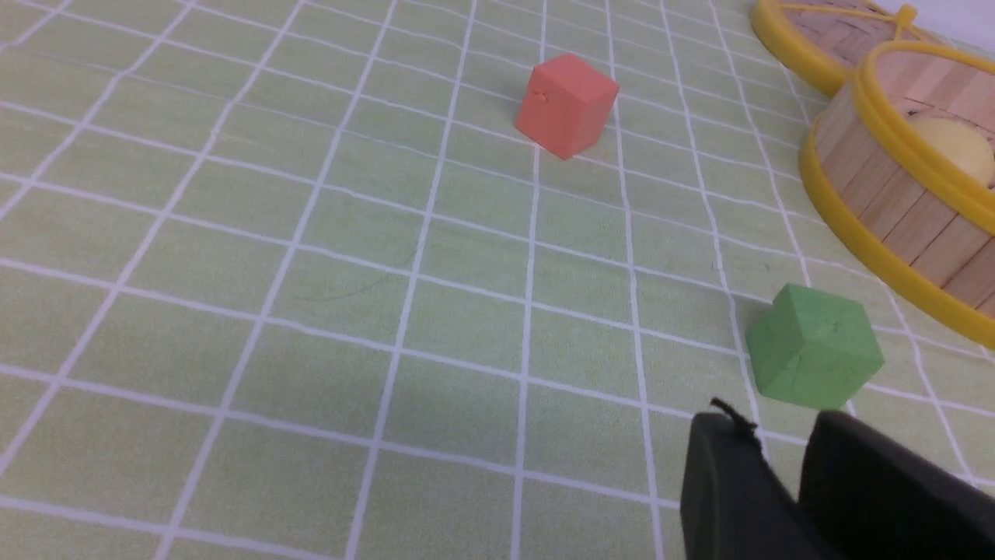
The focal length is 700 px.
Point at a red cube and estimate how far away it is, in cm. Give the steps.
Location: (571, 94)
Edges: (540, 145), (589, 64)
Apparent span = sqrt((589 - 540)^2 + (145 - 64)^2) = 95 px
Physical span ≈ 4.8 cm
Depth = focal length * physical span / apparent span = 700 * 4.8 / 95 = 35.4 cm
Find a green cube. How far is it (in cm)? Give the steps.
Location: (817, 358)
Edges: (799, 404), (829, 294)
Apparent span = sqrt((829 - 799)^2 + (404 - 294)^2) = 114 px
Physical span ≈ 4.7 cm
Depth = focal length * physical span / apparent span = 700 * 4.7 / 114 = 28.9 cm
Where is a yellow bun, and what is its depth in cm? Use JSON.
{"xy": [951, 137], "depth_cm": 37.5}
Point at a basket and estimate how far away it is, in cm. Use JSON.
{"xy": [906, 211], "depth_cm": 36.2}
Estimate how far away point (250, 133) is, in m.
0.32
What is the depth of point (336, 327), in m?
0.26
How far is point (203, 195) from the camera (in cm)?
28.1
